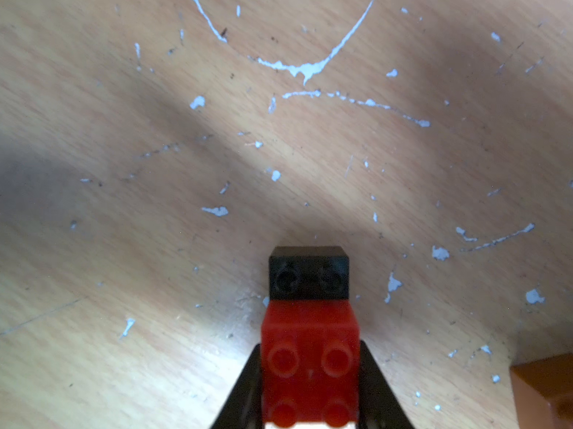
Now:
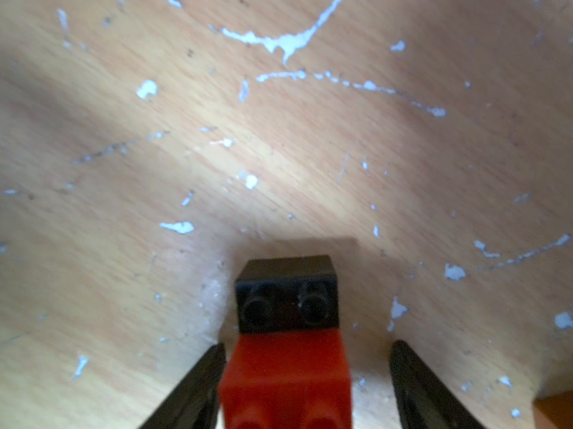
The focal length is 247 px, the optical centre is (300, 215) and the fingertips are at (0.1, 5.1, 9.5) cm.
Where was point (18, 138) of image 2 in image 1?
[95, 138]
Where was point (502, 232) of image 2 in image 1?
[478, 221]
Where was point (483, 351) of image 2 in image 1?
[466, 322]
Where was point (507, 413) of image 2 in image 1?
[488, 379]
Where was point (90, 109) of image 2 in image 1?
[153, 117]
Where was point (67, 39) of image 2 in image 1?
[139, 64]
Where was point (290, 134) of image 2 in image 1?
[307, 138]
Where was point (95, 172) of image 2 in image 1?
[152, 166]
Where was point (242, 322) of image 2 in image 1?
[272, 288]
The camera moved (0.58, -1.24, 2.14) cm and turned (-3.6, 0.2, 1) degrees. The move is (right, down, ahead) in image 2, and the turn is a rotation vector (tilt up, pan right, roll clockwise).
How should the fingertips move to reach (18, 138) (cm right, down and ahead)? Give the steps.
Same point in image 1: (95, 138)
Lens distortion: small
Corrected for the turn = (95, 138) rotated by (3.6, -0.2, -1) degrees = (88, 124)
Parallax in x = 88 - 18 = 70 px
Pixels from centre = 88 - 300 = -212 px
Depth = (focal length * move right - pixels from centre * move ahead) / parallax = (247 * 0.58 - (-212) * 2.14) / 70 = (143.26 - (-453.68)) / 70 = 596.94 / 70 = 8.5 cm
Right of the camera ≈ -9.8 cm
Down from the camera ≈ -2.5 cm
From the fingertips = (right, down, depth) - fingertips = (-9.8, -2.5, 8.5) - (0.1, 5.1, 9.5) = (-9.9, -7.6, -1.0) cm
If I closed now, would that point be between the fingertips? no
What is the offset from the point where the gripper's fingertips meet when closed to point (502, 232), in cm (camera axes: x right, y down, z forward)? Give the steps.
Same point in image 1: (478, 221)
Lens distortion: small
Corrected for the turn = (478, 221) rotated by (3.6, -0.2, -1) degrees = (477, 202)
Parallax in y = 202 - 232 = -30 px
Pixels from centre = 202 - 215 = -13 px
Depth = (focal length * move down - pixels from centre * move ahead) / parallax = (247 * (-1.24) - (-13) * 2.14) / (-30) = (-306.28 - (-27.82)) / (-30) = -278.46 / (-30) = 9.3 cm
Right of the camera = (x - centre x) * depth / focal length = (502 - 300) * 9.3 / 247 = 7.6 cm
Down from the camera = (y - centre y) * depth / focal length = (232 - 215) * 9.3 / 247 = 0.6 cm
From the fingertips = (right, down, depth) - fingertips = (7.6, 0.6, 9.3) - (0.1, 5.1, 9.5) = (7.5, -4.5, -0.2) cm
If I closed now, would that point be between the fingertips? no
